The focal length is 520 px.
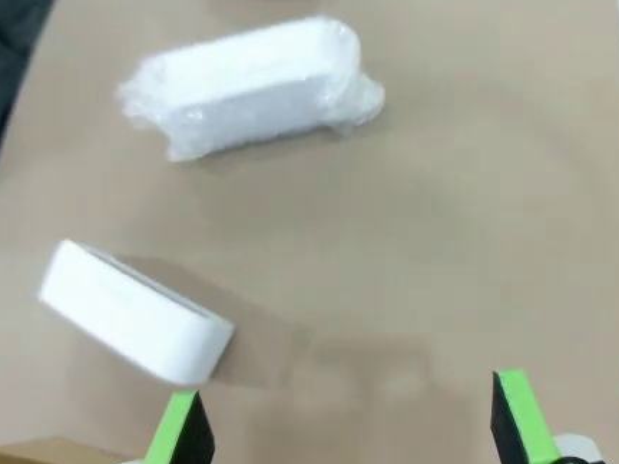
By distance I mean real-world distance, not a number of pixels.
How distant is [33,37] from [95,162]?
343 mm

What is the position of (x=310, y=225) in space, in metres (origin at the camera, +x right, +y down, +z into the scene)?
(0.000, -0.005, 0.397)

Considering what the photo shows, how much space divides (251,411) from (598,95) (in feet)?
1.255

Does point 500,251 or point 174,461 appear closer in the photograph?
point 174,461

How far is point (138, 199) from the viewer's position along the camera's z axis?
1.398 feet

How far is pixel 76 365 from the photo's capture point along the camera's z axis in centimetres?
40.3

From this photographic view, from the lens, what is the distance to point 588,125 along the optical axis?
0.380 metres

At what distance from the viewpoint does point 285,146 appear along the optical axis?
0.415 m

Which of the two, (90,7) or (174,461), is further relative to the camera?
(90,7)

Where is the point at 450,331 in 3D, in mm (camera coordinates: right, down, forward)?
(102, 72, 362)

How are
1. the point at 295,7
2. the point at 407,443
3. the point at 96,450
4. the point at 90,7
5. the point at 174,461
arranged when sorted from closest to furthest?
the point at 174,461 → the point at 407,443 → the point at 96,450 → the point at 295,7 → the point at 90,7

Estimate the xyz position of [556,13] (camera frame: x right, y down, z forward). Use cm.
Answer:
(22.1, -20.1, 40.7)

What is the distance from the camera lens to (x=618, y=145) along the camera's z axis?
37.2 centimetres

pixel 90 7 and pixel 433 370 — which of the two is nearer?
pixel 433 370

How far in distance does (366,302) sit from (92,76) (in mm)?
339

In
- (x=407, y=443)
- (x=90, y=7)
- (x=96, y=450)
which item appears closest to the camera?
(x=407, y=443)

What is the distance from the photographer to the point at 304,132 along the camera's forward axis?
1.363ft

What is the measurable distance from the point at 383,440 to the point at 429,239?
0.498 ft

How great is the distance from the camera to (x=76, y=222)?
1.419 ft

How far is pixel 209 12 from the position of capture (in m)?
0.461

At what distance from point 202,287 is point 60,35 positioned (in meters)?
0.327

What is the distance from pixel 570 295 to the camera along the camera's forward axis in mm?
352

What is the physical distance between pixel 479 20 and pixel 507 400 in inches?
15.34
